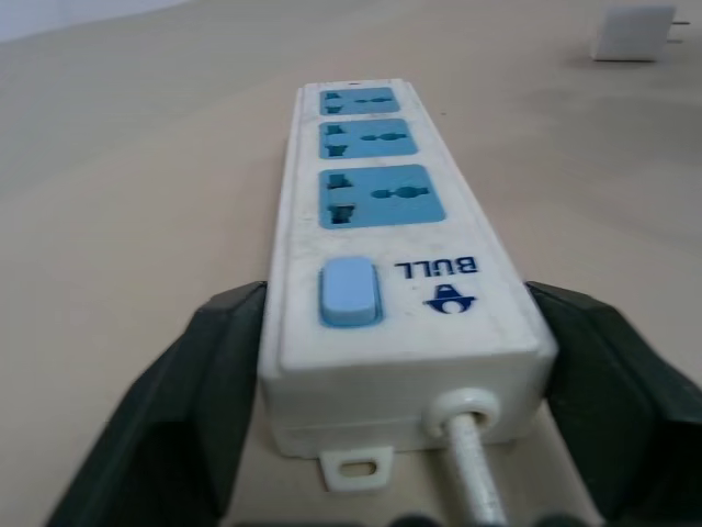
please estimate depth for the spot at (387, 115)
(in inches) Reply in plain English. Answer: From the lens, the spot at (387, 115) is about 6.8 in away.
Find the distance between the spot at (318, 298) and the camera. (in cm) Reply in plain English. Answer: The estimated depth of the spot at (318, 298) from the camera is 8.9 cm.
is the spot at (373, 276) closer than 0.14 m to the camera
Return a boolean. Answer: true
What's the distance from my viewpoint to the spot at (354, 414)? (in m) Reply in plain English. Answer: Relative to the camera, the spot at (354, 414) sits at a depth of 0.087 m.
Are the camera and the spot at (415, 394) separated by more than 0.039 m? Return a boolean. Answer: true
